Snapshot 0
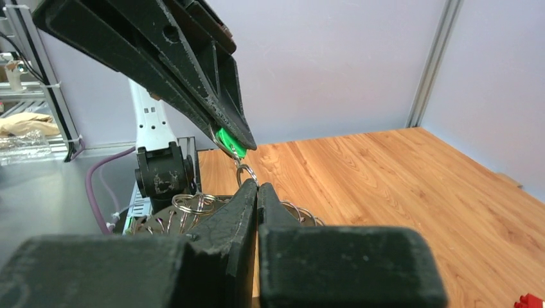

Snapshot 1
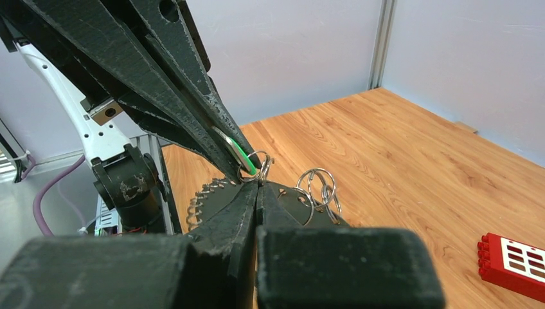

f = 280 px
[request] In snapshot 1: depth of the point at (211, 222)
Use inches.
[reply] Roughly 3.5 inches.
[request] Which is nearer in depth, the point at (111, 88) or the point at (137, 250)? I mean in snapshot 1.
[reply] The point at (137, 250).
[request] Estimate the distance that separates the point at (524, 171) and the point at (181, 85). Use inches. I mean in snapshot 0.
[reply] Roughly 31.4 inches.
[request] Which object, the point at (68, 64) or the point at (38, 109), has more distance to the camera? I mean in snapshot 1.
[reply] The point at (38, 109).
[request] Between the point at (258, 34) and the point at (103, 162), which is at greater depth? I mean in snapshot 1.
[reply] The point at (258, 34).
